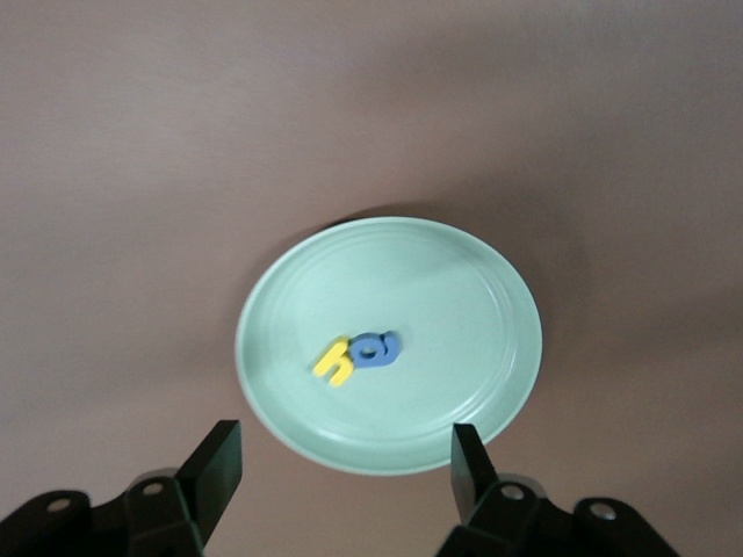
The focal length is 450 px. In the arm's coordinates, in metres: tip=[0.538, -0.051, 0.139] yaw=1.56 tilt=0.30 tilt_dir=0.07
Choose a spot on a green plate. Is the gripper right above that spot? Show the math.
Green plate: pixel (463, 337)
Going straight down, the gripper lands at: (353, 294)
Offset right in the picture ≈ 0.075 m
Offset up in the picture ≈ -0.034 m
Picture right, in the arm's axes = (cos(yaw), sin(yaw)) = (cos(1.56), sin(1.56)) = (0.011, 1.000)
Picture up, in the arm's axes = (-sin(yaw), cos(yaw)) = (-1.000, 0.011)
Move = offset right × picture right + offset up × picture up = 0.075 × (0.011, 1.000) + (-0.034) × (-1.000, 0.011) = (0.035, 0.075) m
New position = tip + move = (0.538, -0.051) + (0.035, 0.075) = (0.573, 0.024) m
Length of the move = √(0.035² + 0.075²) = 0.083 m
Lined up (within 0.02 m)? 0.083 ≥ 0.02, so no
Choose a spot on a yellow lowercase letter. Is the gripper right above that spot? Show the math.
Yellow lowercase letter: pixel (334, 363)
Going straight down, the gripper lands at: (353, 294)
Offset right in the picture ≈ -0.014 m
Offset up in the picture ≈ -0.052 m
Picture right, in the arm's axes = (cos(yaw), sin(yaw)) = (cos(1.56), sin(1.56)) = (0.011, 1.000)
Picture up, in the arm's axes = (-sin(yaw), cos(yaw)) = (-1.000, 0.011)
Move = offset right × picture right + offset up × picture up = -0.014 × (0.011, 1.000) + (-0.052) × (-1.000, 0.011) = (0.052, -0.015) m
New position = tip + move = (0.538, -0.051) + (0.052, -0.015) = (0.590, -0.066) m
Length of the move = √(0.052² + (-0.015)²) = 0.054 m
Lined up (within 0.02 m)? 0.054 ≥ 0.02, so no
